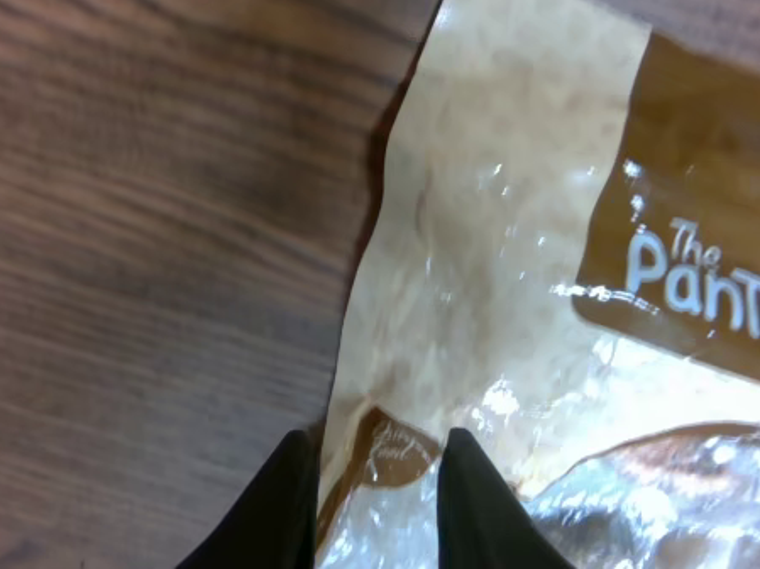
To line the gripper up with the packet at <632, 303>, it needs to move 51 millimeters right.
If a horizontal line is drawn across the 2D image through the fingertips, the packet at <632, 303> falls above it.
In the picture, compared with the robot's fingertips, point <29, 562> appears lower.
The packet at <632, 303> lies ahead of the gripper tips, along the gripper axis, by 22 millimeters.
